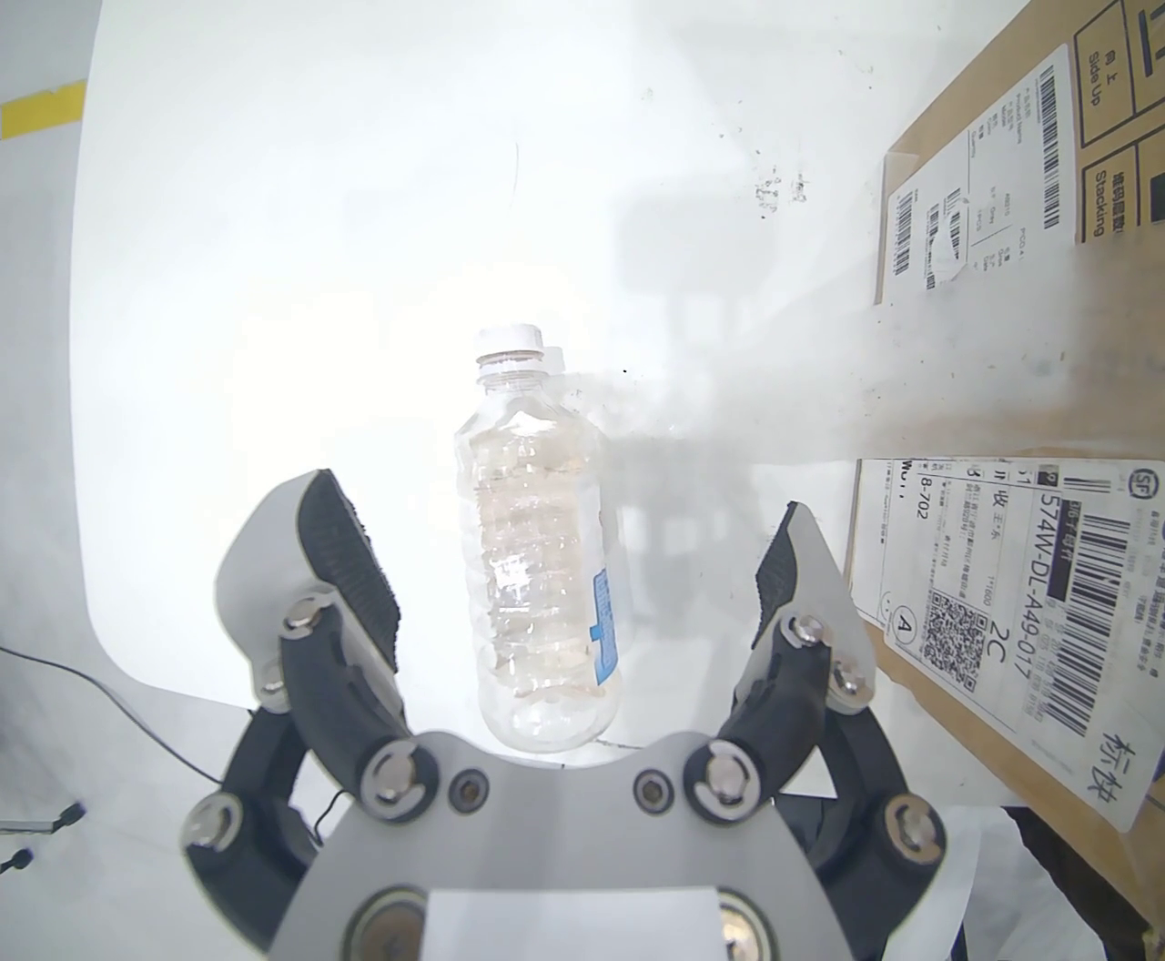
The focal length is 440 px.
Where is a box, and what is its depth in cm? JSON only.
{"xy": [1021, 185], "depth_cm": 11.0}
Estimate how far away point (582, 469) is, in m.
0.18
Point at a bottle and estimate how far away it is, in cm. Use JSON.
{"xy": [528, 459], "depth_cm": 17.1}
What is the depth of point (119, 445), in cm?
25.5
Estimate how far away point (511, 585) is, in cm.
17.6
